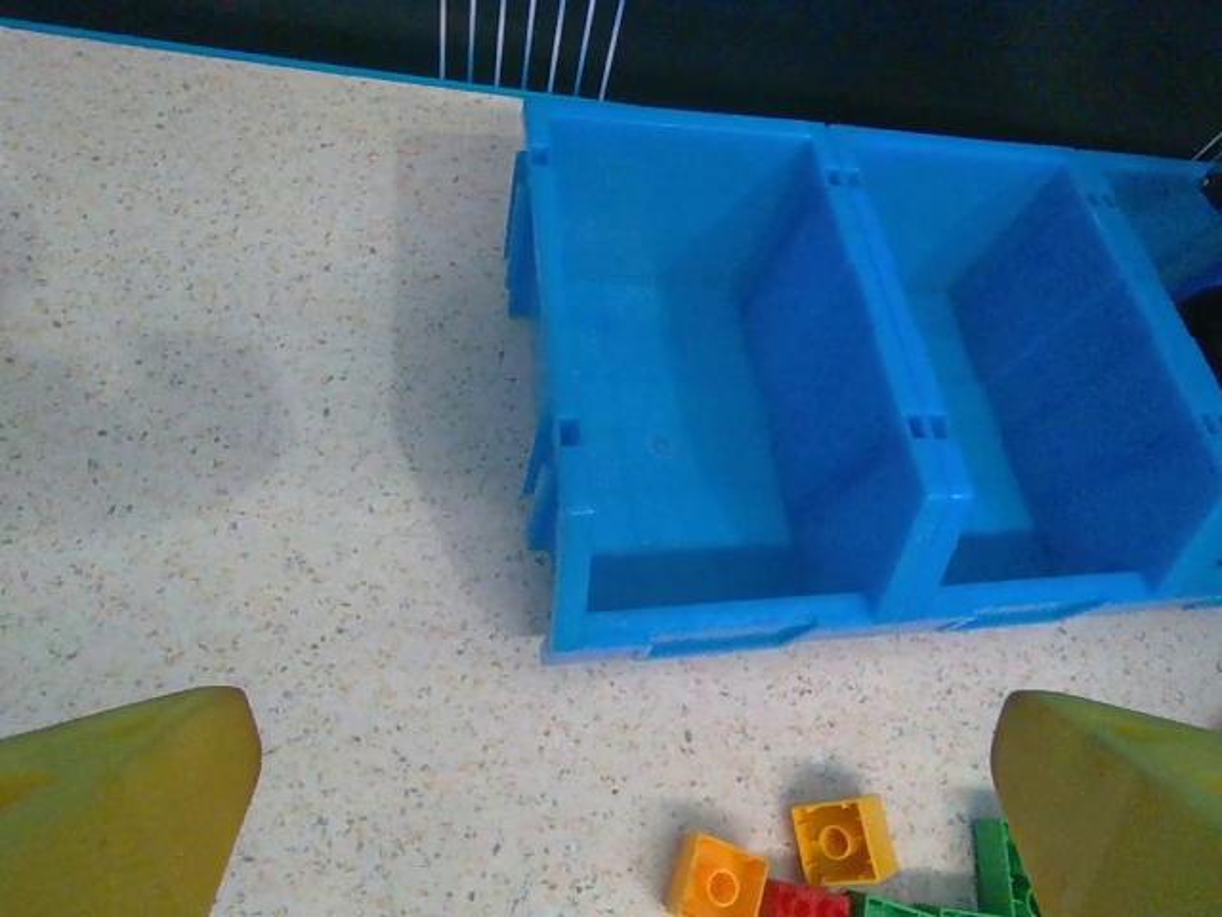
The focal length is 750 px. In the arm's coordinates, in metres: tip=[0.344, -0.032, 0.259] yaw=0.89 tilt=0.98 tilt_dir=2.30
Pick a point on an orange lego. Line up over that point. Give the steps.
Orange lego: at (846, 849)
Going straight down, the gripper lands at: (484, 810)
Offset right in the picture ≈ 0.153 m
Offset up in the picture ≈ -0.013 m
Picture right, in the arm's axes = (cos(yaw), sin(yaw)) = (cos(0.89), sin(0.89)) = (0.629, 0.777)
Picture up, in the arm's axes = (-sin(yaw), cos(yaw)) = (-0.777, 0.629)
Move = offset right · picture right + offset up · picture up = 0.153 · (0.629, 0.777) + (-0.013) · (-0.777, 0.629) = (0.106, 0.111) m
Target = tip + move = (0.344, -0.032) + (0.106, 0.111) = (0.450, 0.079) m
Length of the move = √(0.106² + 0.111²) = 0.153 m
Lined up before moving (within 0.02 m)? 0.153 ≥ 0.02, so no
